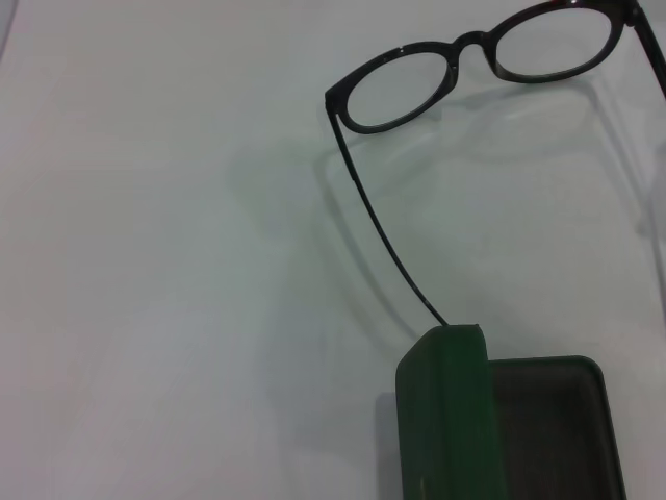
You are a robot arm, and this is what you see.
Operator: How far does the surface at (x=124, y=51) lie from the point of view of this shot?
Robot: The depth is 39.9 cm.
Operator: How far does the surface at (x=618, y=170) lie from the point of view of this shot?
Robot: The depth is 30.3 cm.
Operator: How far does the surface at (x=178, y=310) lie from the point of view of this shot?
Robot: The depth is 32.5 cm.
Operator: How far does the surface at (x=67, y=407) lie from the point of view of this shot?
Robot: The depth is 31.9 cm.
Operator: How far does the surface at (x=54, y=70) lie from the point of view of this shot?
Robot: The depth is 40.5 cm.
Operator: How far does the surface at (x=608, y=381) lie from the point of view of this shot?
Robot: The depth is 27.0 cm.
